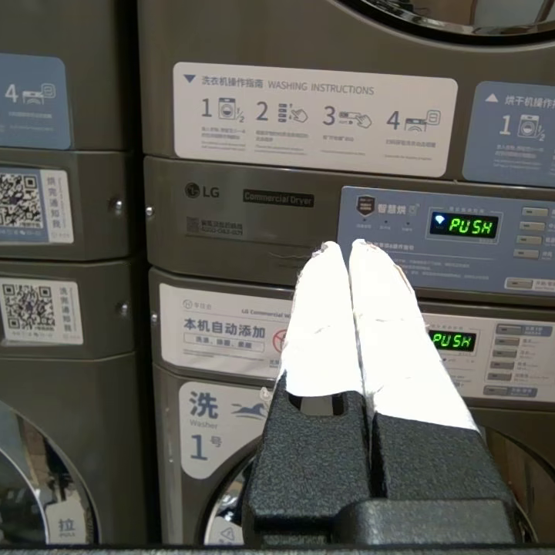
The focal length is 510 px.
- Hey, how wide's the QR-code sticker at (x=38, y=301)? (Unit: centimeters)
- My estimate is 9.6 cm.
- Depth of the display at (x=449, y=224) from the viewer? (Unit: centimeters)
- Looks like 53.2 cm.
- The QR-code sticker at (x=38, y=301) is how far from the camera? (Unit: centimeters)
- Maybe 62.2 cm.
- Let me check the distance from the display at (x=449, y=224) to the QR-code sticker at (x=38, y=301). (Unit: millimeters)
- Straight line: 499 mm.
